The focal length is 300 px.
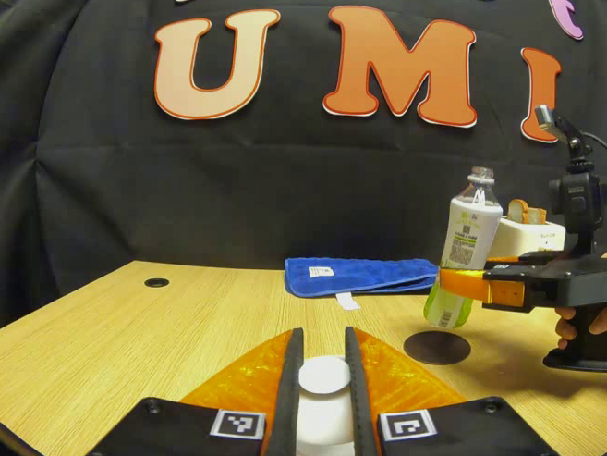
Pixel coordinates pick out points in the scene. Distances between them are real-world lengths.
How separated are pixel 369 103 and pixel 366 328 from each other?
509 mm

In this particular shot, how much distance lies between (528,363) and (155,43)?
40.48 inches

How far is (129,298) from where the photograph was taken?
489 millimetres

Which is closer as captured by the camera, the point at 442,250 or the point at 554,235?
the point at 554,235

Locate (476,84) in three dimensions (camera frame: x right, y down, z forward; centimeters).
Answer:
(40.0, -37.4, 52.6)

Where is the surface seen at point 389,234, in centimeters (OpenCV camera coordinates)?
(20.0, 1.9, 66.9)

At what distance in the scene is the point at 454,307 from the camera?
288 mm

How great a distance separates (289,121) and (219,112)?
16.3 centimetres

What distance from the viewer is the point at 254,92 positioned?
0.587 meters

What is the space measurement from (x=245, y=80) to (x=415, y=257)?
0.617 metres

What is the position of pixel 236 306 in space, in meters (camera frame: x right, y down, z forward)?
(-0.122, 0.164, 0.516)

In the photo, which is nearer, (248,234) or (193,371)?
(193,371)

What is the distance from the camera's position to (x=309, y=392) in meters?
0.100

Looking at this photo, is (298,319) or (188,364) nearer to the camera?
(188,364)

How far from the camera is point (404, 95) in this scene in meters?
0.559

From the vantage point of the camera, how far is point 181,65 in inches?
21.91

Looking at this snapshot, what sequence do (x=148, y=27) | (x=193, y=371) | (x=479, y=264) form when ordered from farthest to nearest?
(x=148, y=27) > (x=193, y=371) > (x=479, y=264)

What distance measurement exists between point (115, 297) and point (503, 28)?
3.809ft

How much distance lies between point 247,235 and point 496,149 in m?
0.631

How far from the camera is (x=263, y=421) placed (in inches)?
2.70

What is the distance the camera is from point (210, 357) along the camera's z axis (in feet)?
1.129

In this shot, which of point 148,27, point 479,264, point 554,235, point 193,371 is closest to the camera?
point 479,264

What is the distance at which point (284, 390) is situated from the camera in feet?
0.306
